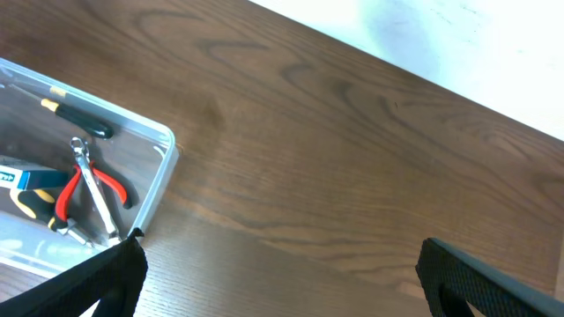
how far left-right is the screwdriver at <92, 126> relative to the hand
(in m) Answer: Left 0.261 meters.
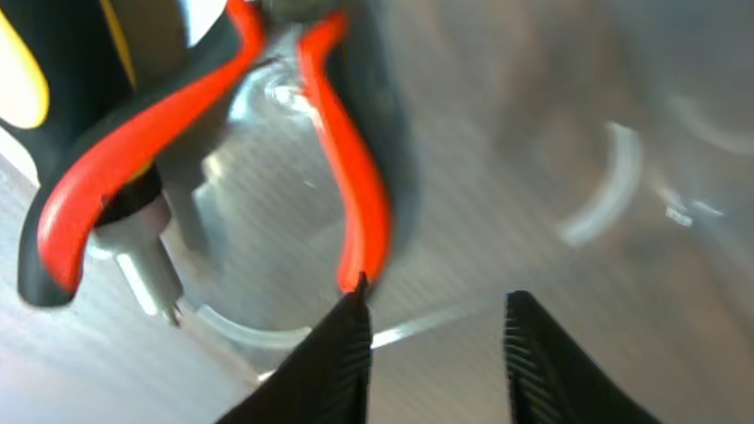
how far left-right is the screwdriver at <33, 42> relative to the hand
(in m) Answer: Left 0.079 meters.
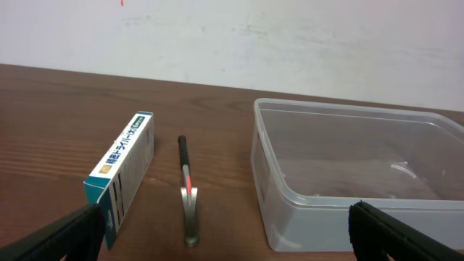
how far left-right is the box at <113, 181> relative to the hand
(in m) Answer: Left 0.109 meters.
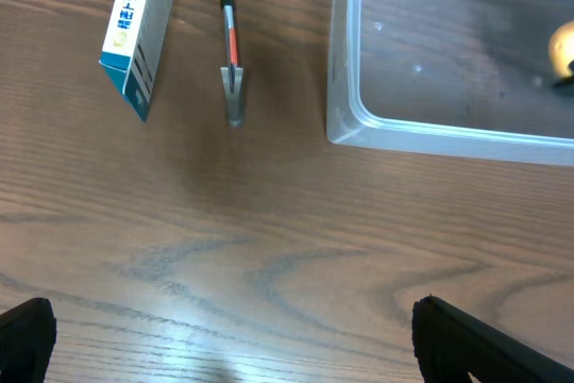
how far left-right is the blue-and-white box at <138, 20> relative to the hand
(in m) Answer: Left 0.073 meters.
